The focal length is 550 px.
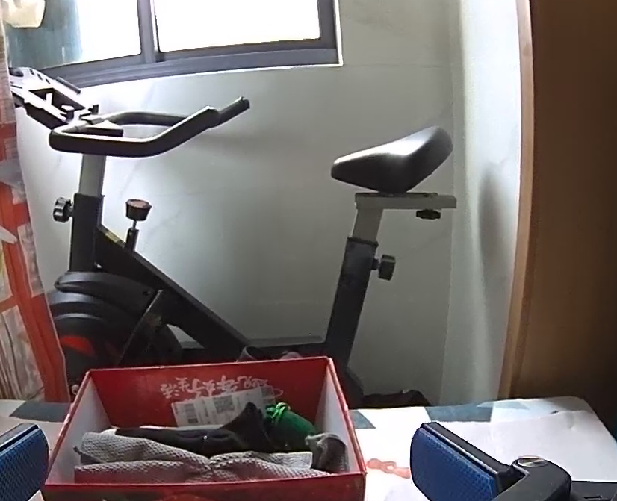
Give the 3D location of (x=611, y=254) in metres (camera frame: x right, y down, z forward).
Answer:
(0.471, -0.002, 0.773)

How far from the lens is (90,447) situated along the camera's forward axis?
0.52 metres

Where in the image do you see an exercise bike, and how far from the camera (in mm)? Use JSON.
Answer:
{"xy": [172, 298], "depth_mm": 1188}

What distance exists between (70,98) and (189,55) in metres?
0.44

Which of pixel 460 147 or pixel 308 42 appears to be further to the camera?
pixel 308 42

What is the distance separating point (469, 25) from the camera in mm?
1092

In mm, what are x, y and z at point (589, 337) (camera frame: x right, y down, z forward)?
(460, 130, 816)

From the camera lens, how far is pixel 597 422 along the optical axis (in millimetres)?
721

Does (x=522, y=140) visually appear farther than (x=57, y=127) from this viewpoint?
No

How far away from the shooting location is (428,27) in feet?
4.17

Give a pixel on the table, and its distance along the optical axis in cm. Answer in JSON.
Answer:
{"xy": [518, 428], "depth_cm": 73.1}

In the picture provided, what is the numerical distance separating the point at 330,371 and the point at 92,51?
4.185 feet

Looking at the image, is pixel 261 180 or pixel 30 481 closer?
pixel 30 481

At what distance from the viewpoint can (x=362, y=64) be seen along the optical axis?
4.297ft

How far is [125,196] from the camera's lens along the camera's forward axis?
142.6 cm

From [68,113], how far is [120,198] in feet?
1.32

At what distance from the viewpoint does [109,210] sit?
1.39 metres

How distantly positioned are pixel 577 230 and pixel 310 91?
2.540 ft

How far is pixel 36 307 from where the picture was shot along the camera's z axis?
101.9 centimetres
